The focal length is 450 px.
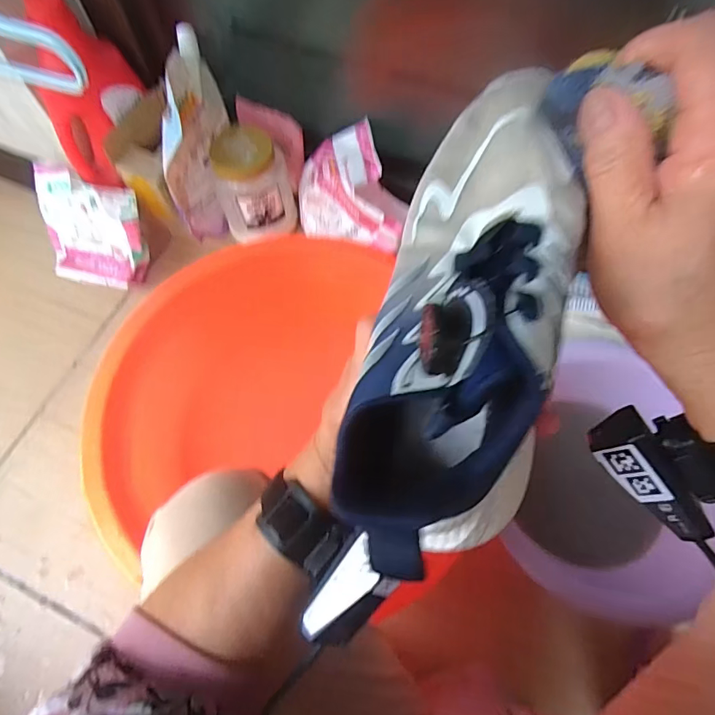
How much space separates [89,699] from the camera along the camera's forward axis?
229mm

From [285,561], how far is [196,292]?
1.692 feet

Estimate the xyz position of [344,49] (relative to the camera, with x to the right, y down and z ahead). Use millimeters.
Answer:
(-24, -595, 868)

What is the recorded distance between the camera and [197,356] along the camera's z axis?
708mm

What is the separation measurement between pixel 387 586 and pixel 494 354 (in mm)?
162

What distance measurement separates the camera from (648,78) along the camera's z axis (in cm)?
16.7

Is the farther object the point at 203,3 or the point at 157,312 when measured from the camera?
the point at 203,3

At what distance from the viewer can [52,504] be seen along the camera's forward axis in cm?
67.6

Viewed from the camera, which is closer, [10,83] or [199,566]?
[199,566]

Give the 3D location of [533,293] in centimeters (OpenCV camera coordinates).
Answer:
(6.3, -2.3, 15.9)

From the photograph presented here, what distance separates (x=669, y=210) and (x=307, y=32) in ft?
2.936

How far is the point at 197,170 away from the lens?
0.709 metres

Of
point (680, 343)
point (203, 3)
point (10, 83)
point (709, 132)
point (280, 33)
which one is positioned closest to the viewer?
point (709, 132)

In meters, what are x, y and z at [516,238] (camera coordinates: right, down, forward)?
(0.065, -0.049, 0.183)

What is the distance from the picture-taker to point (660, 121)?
0.172 metres

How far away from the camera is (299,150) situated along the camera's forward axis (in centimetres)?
71.2

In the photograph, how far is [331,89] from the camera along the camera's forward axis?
888mm

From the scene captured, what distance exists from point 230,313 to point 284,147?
0.277m

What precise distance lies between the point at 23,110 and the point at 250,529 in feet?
2.646

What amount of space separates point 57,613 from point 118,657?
0.492m

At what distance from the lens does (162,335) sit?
0.654 m

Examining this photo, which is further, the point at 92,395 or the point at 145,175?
the point at 145,175

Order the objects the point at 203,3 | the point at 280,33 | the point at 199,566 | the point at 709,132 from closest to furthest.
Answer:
the point at 709,132 < the point at 199,566 < the point at 203,3 < the point at 280,33
